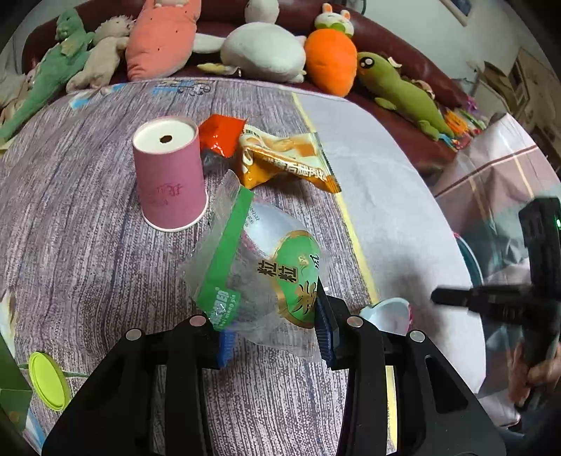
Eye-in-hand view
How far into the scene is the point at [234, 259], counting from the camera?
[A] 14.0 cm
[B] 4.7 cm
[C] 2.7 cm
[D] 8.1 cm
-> [D] 8.1 cm
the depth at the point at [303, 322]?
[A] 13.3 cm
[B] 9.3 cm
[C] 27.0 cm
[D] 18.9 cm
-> [B] 9.3 cm
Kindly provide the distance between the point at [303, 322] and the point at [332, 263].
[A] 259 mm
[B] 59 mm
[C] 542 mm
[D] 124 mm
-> [D] 124 mm
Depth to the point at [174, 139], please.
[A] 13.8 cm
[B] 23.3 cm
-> [A] 13.8 cm
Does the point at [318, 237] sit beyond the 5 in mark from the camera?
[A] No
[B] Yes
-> [B] Yes
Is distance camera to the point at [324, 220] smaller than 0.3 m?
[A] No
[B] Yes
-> [B] Yes
